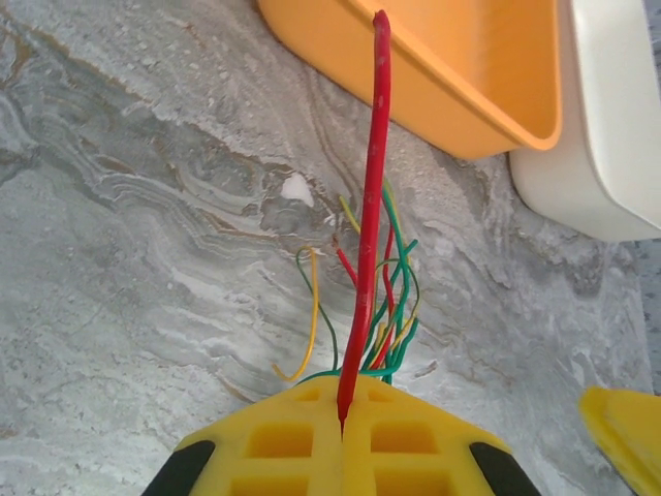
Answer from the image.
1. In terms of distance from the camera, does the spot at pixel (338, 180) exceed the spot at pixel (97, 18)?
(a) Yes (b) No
(a) Yes
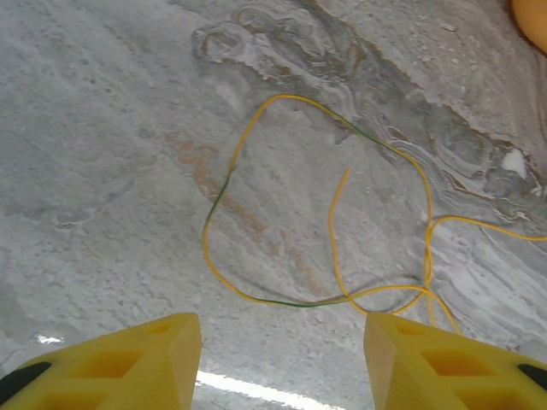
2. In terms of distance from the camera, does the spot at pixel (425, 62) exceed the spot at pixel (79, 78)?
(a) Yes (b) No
(a) Yes
